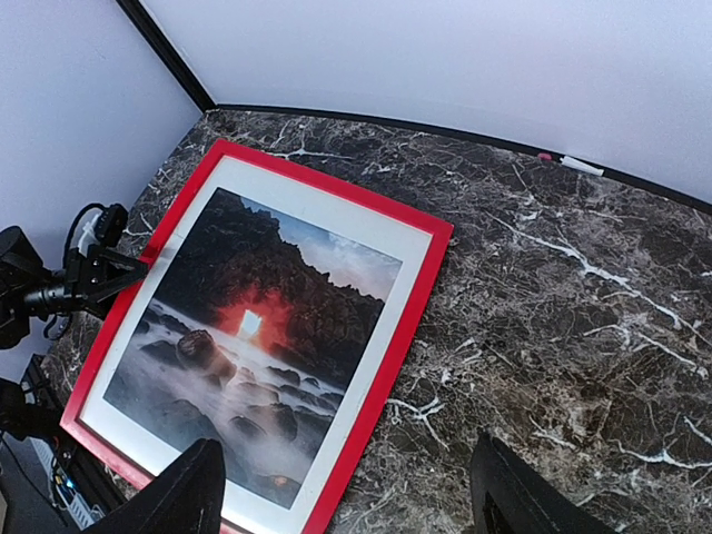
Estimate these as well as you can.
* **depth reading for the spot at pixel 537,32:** 34.0 cm
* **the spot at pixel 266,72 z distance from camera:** 65.6 cm
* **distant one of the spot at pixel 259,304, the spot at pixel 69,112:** the spot at pixel 69,112
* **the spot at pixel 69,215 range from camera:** 65.0 cm
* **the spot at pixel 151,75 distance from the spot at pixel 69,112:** 21.1 cm
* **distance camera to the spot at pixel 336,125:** 62.5 cm
